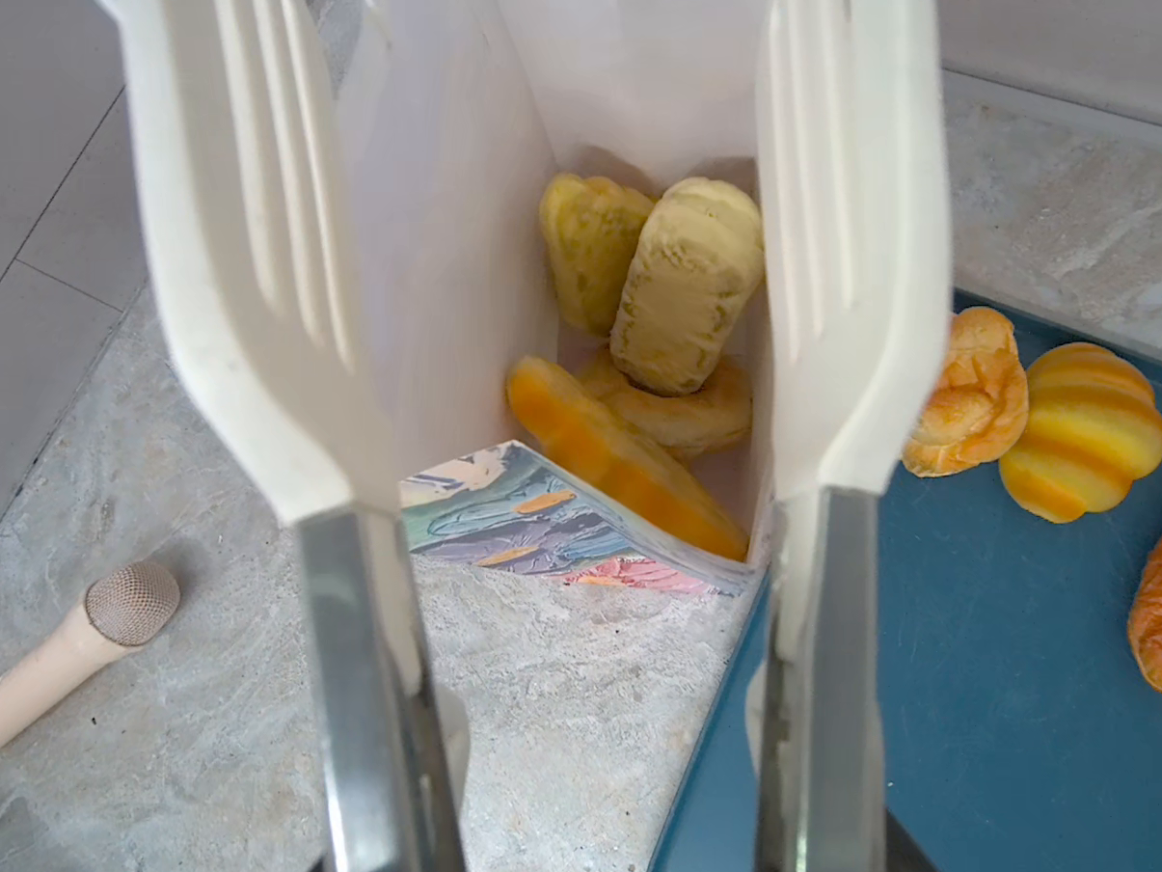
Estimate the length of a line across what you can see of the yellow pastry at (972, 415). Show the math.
Actual size ≈ 8.3 cm
Opposite edges: (950, 474), (1008, 322)
Size in the image = √((1008 − 950)² + (474 − 322)²) = 163 px
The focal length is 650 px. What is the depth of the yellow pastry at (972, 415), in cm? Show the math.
Depth = focal length × actual size ÷ size in the image = 650 × 8.3 ÷ 163 = 33.1 cm
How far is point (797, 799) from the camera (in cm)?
6.4
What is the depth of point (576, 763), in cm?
37.1
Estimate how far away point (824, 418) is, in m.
0.072
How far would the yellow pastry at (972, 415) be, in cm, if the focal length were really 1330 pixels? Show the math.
Depth = focal length × actual size ÷ size in the image = 1330 × 8.3 ÷ 163 = 67.7 cm
